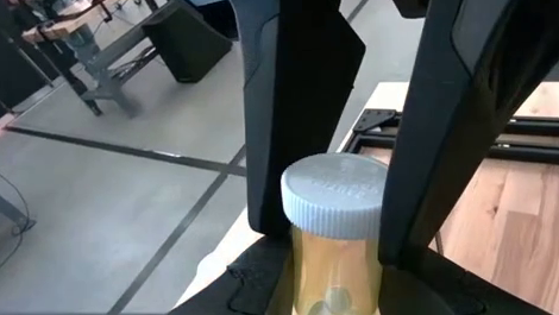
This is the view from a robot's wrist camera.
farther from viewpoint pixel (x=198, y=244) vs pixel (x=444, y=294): Pixel (x=198, y=244).
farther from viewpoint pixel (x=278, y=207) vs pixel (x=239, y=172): Pixel (x=239, y=172).
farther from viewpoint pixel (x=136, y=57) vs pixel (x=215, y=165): Pixel (x=136, y=57).
